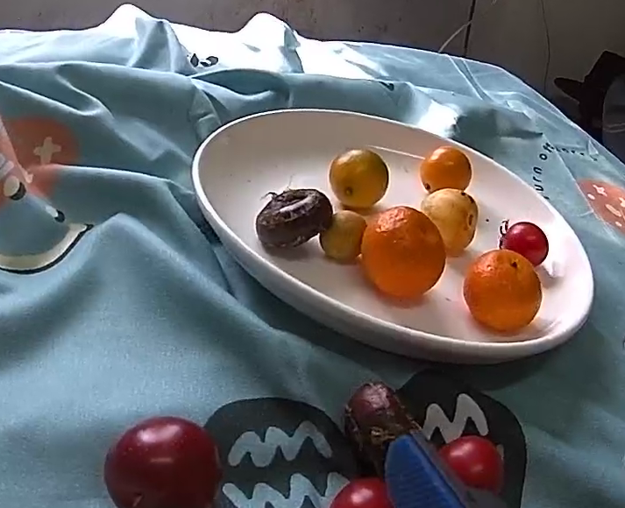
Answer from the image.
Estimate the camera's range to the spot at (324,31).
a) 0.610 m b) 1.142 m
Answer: b
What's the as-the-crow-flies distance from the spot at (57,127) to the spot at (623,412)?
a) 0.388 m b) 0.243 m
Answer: a
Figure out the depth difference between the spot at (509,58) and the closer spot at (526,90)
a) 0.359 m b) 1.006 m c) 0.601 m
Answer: c
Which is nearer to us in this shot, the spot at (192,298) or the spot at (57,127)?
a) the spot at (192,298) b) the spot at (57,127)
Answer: a
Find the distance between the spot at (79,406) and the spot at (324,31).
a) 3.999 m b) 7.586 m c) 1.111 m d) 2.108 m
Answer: c
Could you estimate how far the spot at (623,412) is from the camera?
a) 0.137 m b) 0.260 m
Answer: b
